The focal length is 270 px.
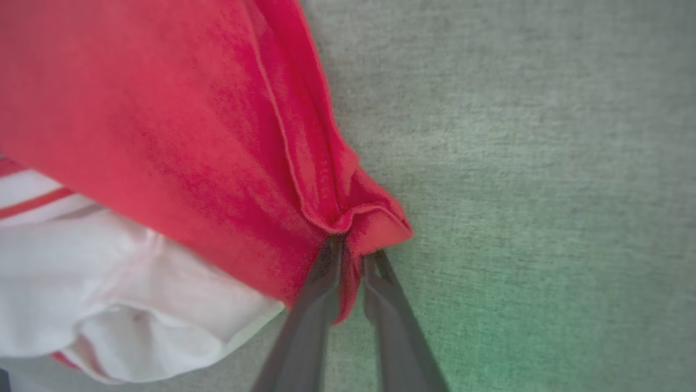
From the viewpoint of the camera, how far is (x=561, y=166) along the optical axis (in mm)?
71

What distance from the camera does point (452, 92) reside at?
0.076m

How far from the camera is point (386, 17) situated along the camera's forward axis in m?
0.076

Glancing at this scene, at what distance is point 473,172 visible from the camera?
0.251 ft

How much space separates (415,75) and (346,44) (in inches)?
0.89

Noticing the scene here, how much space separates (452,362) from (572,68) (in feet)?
0.292

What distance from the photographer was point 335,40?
0.081 meters

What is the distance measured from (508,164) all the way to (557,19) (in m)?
0.038

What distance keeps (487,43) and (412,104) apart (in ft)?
0.081

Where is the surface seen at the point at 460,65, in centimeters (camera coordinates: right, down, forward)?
(3.1, -3.6, 7.4)

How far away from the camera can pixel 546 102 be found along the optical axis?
0.071 metres

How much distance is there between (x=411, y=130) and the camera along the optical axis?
8.0 cm

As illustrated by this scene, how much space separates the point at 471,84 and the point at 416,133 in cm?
1.9

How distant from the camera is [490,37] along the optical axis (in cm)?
7.1

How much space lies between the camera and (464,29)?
72 mm

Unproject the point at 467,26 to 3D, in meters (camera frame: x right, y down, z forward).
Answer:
(0.032, -0.045, 0.072)

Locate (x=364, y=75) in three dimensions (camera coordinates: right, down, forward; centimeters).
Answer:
(0.5, -3.6, 8.1)

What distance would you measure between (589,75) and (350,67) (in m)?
0.064
